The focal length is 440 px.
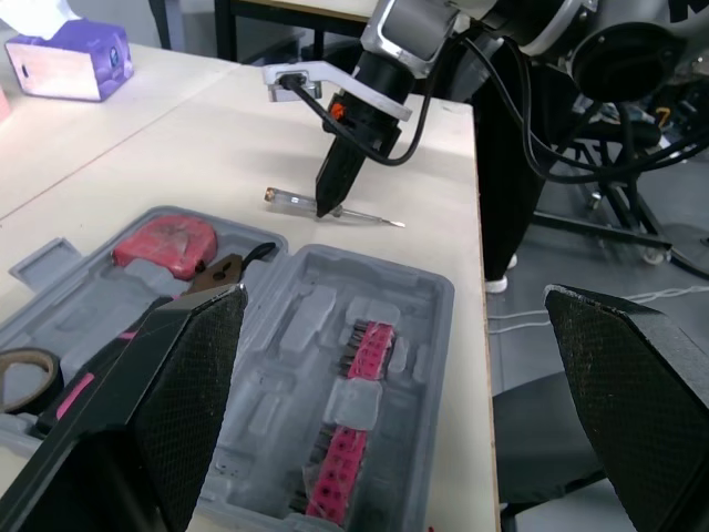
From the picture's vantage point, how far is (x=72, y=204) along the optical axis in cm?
36.7

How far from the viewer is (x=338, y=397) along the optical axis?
237mm

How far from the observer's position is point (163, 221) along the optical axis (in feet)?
1.086

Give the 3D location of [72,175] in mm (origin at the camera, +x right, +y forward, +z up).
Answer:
(-266, 404, 87)

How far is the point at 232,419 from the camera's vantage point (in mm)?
223

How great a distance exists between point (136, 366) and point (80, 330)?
23.8cm

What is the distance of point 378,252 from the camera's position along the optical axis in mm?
367

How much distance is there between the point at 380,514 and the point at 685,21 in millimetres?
353

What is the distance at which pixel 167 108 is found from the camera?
549 millimetres

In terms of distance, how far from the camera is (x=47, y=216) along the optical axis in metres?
0.351

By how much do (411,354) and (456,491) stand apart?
0.263ft

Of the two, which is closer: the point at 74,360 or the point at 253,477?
the point at 253,477

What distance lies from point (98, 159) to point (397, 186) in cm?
30.3

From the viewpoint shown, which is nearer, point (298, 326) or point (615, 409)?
point (615, 409)

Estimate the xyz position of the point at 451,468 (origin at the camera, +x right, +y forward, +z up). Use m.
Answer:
(0.049, 0.230, -0.105)

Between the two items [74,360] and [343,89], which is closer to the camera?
[74,360]

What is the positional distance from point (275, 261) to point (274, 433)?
133mm

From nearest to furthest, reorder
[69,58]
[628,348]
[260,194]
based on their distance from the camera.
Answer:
[628,348] → [260,194] → [69,58]

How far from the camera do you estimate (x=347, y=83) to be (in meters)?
0.329

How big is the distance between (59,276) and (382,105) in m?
0.252

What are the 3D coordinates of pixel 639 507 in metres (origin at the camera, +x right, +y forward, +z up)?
(0.045, 0.070, -0.038)

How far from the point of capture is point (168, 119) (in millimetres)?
525

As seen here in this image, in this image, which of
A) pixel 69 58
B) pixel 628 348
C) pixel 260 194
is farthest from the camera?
pixel 69 58
